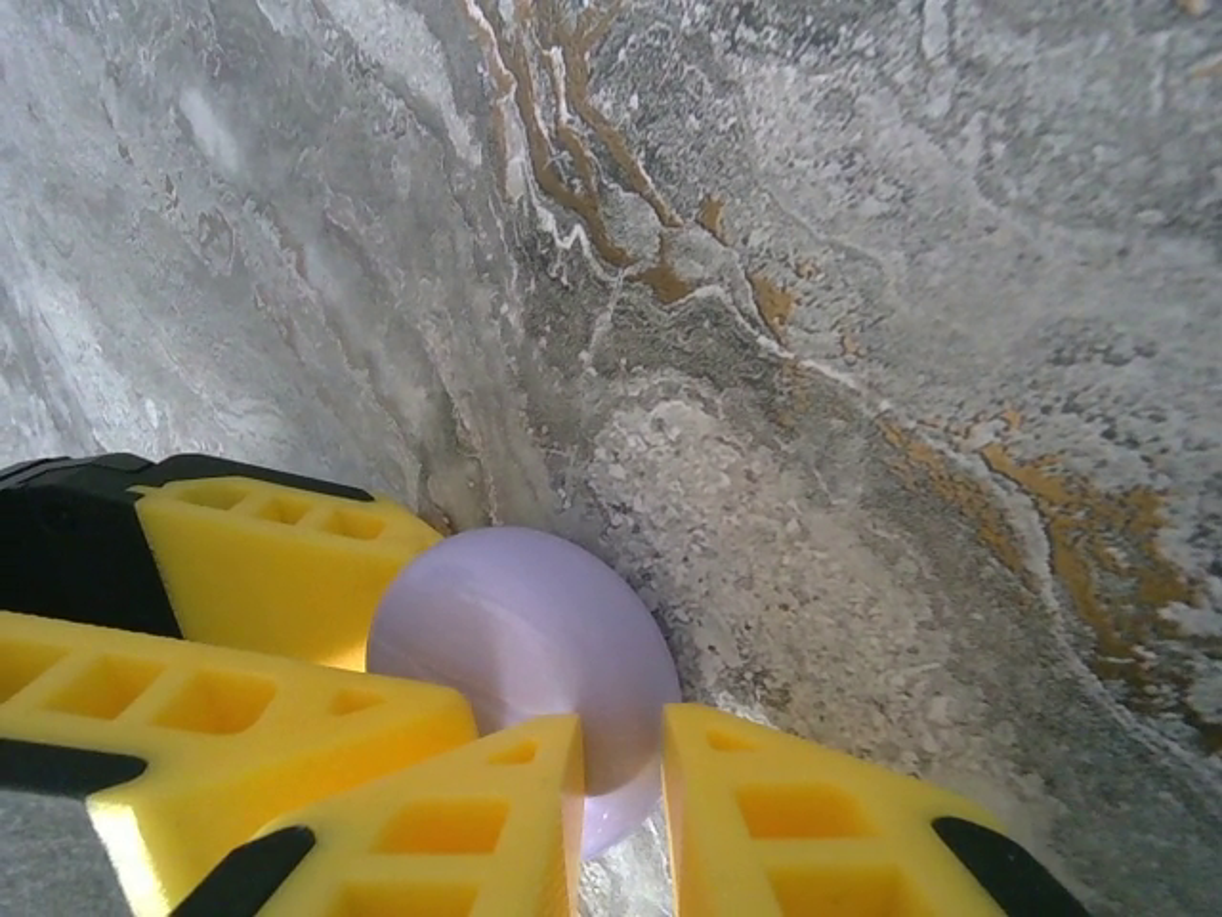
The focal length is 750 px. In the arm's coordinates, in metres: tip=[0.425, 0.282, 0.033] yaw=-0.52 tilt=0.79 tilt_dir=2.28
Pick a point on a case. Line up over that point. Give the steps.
Case: at (518, 640)
Spot straight below the gripper: (622, 741)
Gap right in the picture ≈ -0.012 m
Gap up in the picture ≈ 0.013 m
Picture right, in the arm's axes = (cos(yaw), sin(yaw)) = (cos(-0.52), sin(-0.52)) = (0.868, -0.497)
Picture up, in the arm's axes = (-sin(yaw), cos(yaw)) = (0.497, 0.868)
Move = gap right × picture right + gap up × picture up = -0.012 × (0.868, -0.497) + 0.013 × (0.497, 0.868) = (-0.004, 0.017) m
Goal = tip + move = (0.425, 0.282) + (-0.004, 0.017) = (0.421, 0.299) m
Distance to move = √((-0.004)² + 0.017²) = 0.017 m
Lined up before moving (within 0.02 m)? 0.017 < 0.02, so yes
